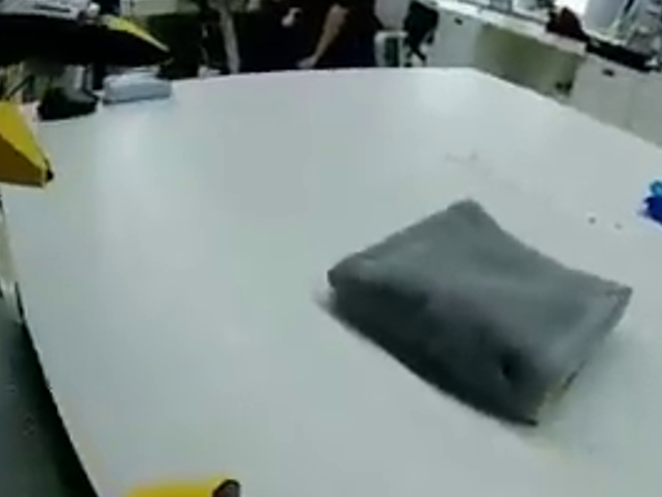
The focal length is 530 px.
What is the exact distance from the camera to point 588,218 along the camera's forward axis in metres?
0.587

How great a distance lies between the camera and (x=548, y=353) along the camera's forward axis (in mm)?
302

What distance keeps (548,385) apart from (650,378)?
11.8 cm

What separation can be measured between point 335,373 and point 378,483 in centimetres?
8.7

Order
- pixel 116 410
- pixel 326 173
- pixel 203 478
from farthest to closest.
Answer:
pixel 326 173, pixel 116 410, pixel 203 478

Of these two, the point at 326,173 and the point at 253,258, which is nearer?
the point at 253,258

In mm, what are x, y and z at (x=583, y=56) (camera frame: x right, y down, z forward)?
(1384, -1135, 2634)

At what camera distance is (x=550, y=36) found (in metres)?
3.240

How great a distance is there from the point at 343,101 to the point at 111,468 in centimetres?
73.6

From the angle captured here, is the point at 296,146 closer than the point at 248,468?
No

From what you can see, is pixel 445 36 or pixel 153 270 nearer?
pixel 153 270

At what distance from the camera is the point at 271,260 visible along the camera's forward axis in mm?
441

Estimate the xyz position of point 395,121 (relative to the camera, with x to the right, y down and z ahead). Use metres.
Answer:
(0.098, -0.202, 0.820)

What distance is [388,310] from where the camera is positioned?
0.364m

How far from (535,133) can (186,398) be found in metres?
0.786

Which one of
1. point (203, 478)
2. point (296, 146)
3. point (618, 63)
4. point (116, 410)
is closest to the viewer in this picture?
point (203, 478)

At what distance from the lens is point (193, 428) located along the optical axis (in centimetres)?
28.8

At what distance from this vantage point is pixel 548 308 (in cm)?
34.5

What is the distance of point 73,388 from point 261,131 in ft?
1.554

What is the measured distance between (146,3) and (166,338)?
2.104 m

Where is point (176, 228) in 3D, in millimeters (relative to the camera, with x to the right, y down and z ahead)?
(-145, -18, 471)

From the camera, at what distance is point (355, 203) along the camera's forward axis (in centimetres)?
54.9

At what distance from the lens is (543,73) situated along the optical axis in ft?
10.544
